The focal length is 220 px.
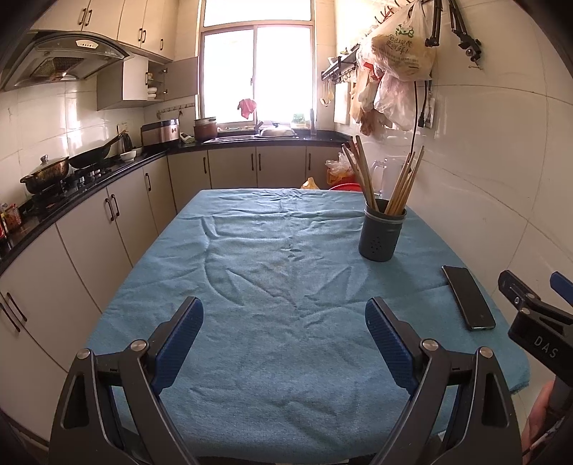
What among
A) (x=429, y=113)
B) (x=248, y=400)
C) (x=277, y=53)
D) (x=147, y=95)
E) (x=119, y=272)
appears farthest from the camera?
(x=277, y=53)

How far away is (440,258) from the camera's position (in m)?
0.403

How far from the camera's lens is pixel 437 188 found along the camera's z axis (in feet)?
2.023

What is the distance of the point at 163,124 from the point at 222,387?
176.8 centimetres

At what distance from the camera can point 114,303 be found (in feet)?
0.885

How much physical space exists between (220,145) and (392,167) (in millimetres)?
1301

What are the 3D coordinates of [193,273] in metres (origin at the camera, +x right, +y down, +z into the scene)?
(-0.157, 0.061, 0.355)

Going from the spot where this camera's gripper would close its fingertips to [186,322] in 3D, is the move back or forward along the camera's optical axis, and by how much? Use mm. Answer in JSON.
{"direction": "back", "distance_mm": 40}

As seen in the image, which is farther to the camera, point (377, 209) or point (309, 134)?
point (309, 134)

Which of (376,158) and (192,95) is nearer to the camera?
(376,158)

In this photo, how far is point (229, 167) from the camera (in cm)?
157.3

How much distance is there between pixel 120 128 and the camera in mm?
1401

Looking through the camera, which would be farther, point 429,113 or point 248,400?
point 429,113

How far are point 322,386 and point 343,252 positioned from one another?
274 millimetres

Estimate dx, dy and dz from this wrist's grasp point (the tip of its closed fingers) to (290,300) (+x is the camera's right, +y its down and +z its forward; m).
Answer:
(0.008, 0.057, 0.183)

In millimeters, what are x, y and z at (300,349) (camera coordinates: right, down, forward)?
(19, 134, 241)

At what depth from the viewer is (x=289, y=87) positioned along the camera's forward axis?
1768 mm

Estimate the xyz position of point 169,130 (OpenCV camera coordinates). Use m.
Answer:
(-0.906, -0.851, 1.411)

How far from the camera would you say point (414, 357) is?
0.062 metres

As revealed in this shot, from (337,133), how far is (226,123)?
3.564ft

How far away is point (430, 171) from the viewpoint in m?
0.644

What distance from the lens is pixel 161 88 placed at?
1.577m

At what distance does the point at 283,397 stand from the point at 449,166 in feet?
2.457

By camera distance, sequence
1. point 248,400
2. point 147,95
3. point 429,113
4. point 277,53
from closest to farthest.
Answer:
point 248,400 < point 429,113 < point 147,95 < point 277,53

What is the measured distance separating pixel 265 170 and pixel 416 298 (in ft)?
4.820

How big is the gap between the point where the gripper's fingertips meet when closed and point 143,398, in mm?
99

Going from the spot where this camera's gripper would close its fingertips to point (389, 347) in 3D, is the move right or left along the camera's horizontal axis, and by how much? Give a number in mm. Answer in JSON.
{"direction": "right", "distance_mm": 46}
